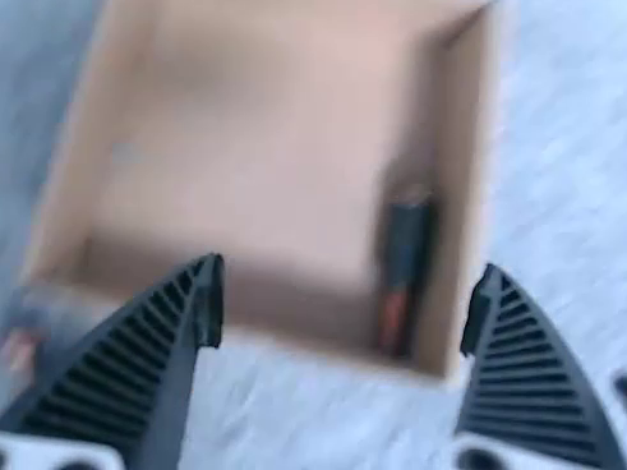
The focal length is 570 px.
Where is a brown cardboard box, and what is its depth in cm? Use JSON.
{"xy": [262, 87], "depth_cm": 26.0}
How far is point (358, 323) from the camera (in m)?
0.239
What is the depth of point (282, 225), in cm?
24.8
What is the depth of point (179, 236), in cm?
24.5
